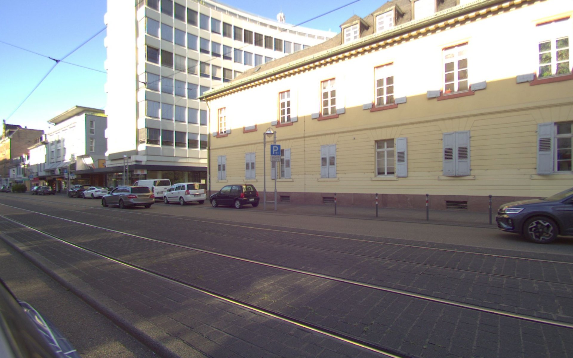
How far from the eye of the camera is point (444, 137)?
14250 mm

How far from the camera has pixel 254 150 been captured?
74.7ft

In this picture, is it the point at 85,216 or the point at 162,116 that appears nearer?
the point at 85,216

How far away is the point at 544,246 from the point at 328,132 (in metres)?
12.9

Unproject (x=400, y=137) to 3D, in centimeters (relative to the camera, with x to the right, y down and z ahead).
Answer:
(620, -204, 1560)

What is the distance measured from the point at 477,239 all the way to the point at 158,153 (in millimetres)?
35057

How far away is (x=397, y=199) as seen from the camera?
51.7 feet

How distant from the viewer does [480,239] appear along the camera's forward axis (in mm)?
7680

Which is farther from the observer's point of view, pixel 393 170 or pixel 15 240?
pixel 393 170

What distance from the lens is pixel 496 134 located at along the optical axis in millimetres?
12988

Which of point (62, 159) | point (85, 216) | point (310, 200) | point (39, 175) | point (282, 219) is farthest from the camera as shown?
point (39, 175)

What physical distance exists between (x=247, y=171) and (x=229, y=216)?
9193 mm

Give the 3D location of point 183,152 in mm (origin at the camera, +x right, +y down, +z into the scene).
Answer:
(-12775, -3211, 38437)

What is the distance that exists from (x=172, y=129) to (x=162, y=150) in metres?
3.00

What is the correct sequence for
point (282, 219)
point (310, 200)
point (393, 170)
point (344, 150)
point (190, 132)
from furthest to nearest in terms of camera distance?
1. point (190, 132)
2. point (310, 200)
3. point (344, 150)
4. point (393, 170)
5. point (282, 219)

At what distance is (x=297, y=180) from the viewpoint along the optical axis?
20009 millimetres

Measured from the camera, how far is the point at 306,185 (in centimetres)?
1952

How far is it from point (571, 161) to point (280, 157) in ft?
46.1

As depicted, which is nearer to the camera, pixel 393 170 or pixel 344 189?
pixel 393 170

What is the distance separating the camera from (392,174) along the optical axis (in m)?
18.7

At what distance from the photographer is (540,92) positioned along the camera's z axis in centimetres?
1204

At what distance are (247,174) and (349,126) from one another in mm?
9198

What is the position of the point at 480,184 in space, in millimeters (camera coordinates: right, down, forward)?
(8914, 270, 13392)
